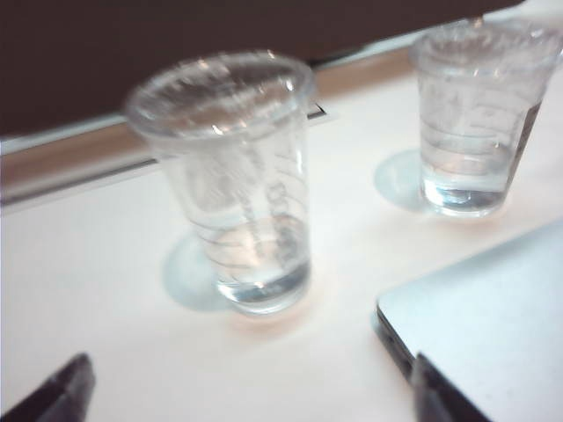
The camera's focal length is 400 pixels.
what's the side-to-side gap from the fingers to the cup near 234,184
Roughly is fine. Reply in plain English.
The side-to-side move that centers the gripper on the cup near 234,184 is 2 cm to the left.
Tell me how much farther the gripper must advance to line up with the cup near 234,184. Roughly is fine. Reply in plain English.
Only counting the approach direction, the cup near 234,184 is forward of the fingertip plane by 11 cm.
